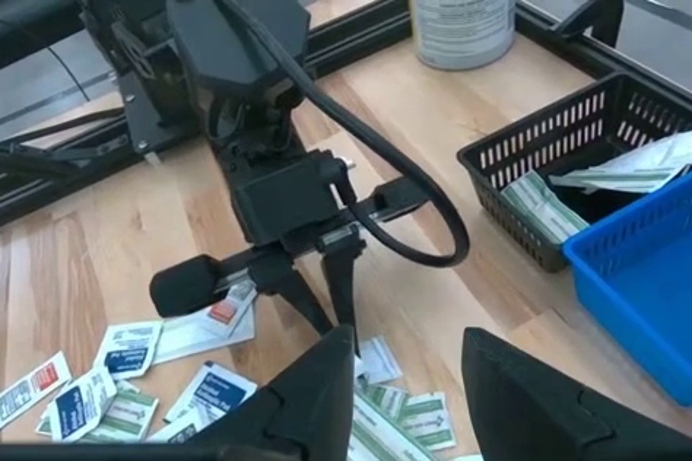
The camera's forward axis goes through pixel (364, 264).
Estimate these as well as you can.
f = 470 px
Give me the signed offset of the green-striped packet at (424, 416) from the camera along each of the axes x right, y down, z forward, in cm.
(3.7, 9.5, 29.2)
